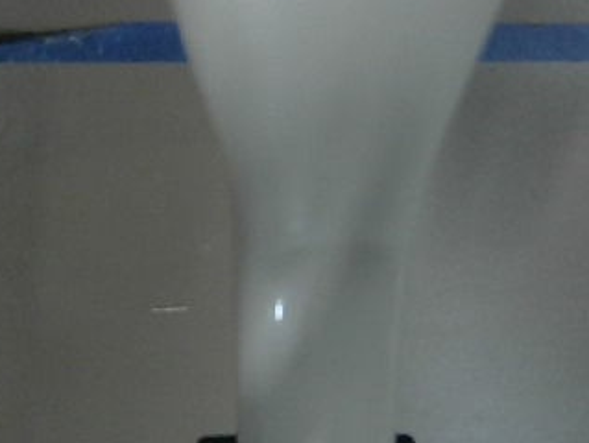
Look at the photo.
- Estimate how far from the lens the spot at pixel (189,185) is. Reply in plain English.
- I'd say 19.8 centimetres.
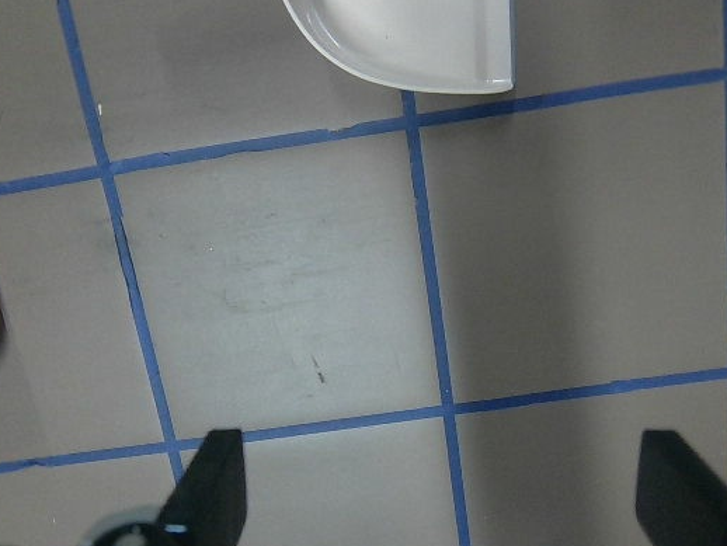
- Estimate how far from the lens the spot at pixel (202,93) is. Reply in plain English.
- I'd say 51.2 centimetres.
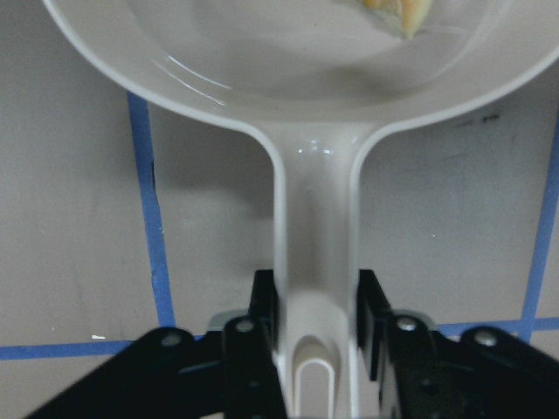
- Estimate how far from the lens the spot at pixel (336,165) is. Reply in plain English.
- I'd say 14.7 centimetres.
